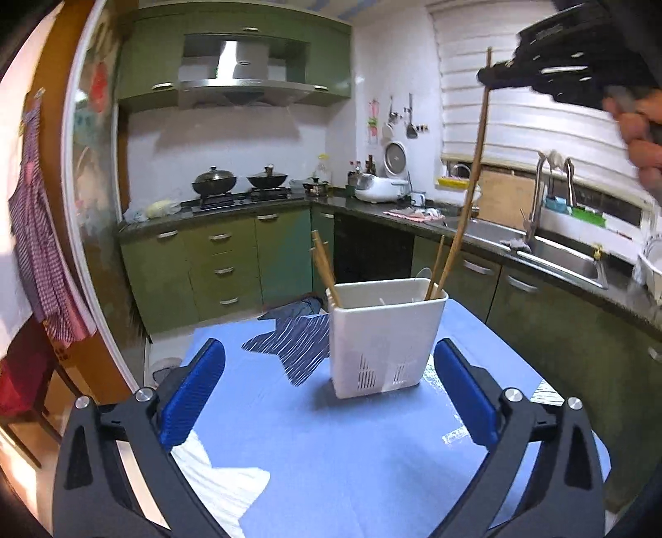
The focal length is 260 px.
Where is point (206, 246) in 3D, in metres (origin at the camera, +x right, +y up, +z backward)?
(-0.747, 0.146, -1.427)

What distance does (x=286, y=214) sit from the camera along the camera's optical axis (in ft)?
5.403

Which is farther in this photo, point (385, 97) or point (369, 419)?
point (385, 97)

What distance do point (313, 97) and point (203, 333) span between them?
6.587 ft

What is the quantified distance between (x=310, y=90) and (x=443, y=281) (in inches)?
69.23

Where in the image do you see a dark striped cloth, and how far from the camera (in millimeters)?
[298, 343], 456 millimeters

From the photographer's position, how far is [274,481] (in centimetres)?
21.1

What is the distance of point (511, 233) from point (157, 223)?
1.861 meters

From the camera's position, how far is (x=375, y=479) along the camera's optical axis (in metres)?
0.214

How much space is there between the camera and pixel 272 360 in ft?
1.354

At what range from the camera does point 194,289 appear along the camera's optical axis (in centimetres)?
147.5

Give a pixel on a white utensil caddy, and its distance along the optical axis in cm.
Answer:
[387,335], 29.1 cm

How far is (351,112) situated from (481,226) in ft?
4.757

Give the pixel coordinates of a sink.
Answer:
(555, 252)

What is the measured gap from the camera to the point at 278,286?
1.828 metres

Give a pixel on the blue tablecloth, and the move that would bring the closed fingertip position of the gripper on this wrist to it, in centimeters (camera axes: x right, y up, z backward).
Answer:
[331, 455], offset (0.3, -18.8, -11.9)

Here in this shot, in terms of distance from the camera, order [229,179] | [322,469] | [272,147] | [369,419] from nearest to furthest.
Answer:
[322,469]
[369,419]
[229,179]
[272,147]

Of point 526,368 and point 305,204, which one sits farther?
point 305,204

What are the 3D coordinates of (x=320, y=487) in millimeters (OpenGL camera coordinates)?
(-10, -241, -207)

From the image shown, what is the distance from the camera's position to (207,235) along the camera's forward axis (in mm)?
1405

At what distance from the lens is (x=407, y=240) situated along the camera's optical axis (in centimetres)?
106.5
